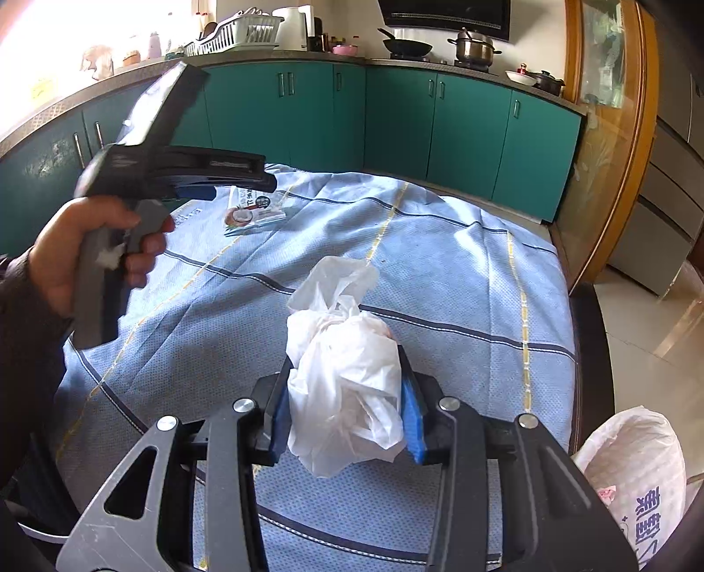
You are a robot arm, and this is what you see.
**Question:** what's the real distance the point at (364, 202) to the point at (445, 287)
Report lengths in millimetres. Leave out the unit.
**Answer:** 154

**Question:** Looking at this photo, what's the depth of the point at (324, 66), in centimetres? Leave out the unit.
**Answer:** 92.8

